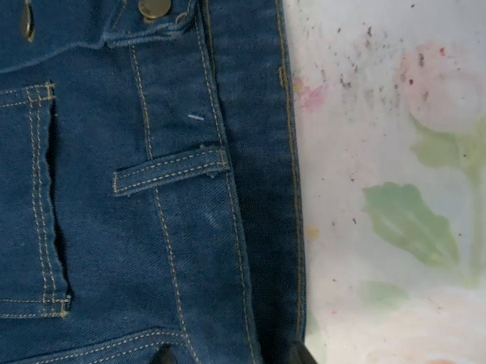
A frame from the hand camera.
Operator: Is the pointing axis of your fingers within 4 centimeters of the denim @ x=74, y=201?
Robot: nope
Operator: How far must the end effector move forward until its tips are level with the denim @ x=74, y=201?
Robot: Looks like 71 millimeters.
